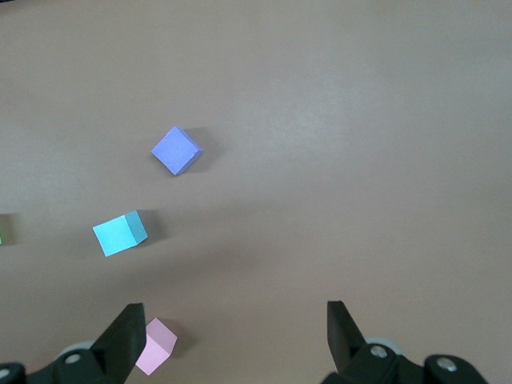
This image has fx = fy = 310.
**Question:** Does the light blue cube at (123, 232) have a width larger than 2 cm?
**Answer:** Yep

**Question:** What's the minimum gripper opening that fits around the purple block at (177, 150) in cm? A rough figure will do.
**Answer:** 6 cm

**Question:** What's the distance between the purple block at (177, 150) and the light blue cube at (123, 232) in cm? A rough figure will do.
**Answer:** 17 cm

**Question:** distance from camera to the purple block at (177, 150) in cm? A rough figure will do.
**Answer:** 54 cm

